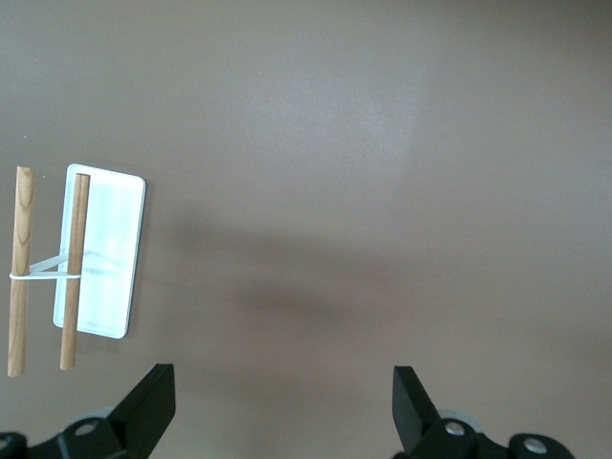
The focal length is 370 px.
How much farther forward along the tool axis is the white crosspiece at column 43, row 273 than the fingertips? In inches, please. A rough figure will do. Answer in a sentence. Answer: In the pointing direction, the distance still to close between the jaws and the white crosspiece at column 43, row 273 is 10 inches.
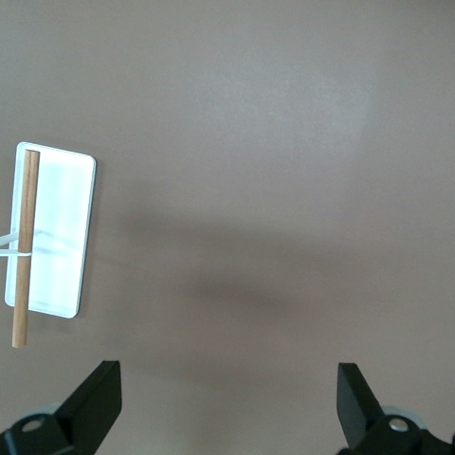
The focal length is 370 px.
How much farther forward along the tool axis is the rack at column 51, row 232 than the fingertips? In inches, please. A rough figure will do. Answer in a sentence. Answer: In the pointing direction, the distance still to close between the jaws and the rack at column 51, row 232 is 14 inches.
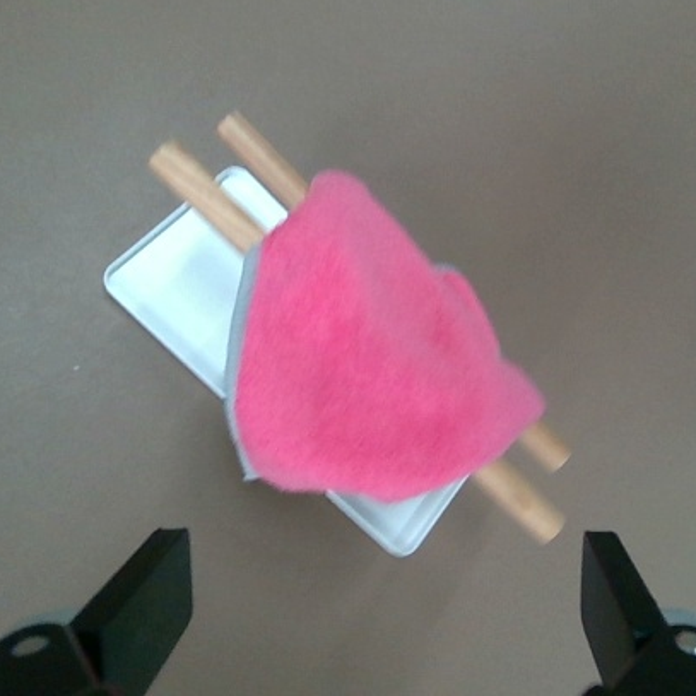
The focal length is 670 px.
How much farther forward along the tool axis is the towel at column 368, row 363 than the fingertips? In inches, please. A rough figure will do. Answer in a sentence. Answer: In the pointing direction, the distance still to close between the jaws and the towel at column 368, row 363 is 4 inches.
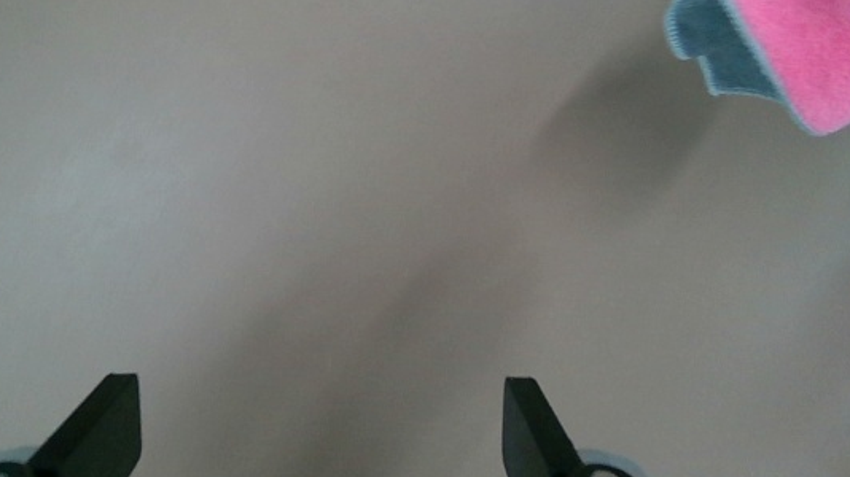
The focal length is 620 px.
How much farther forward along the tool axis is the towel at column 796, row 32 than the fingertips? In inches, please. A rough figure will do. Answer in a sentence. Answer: In the pointing direction, the distance still to close between the jaws and the towel at column 796, row 32 is 5 inches.
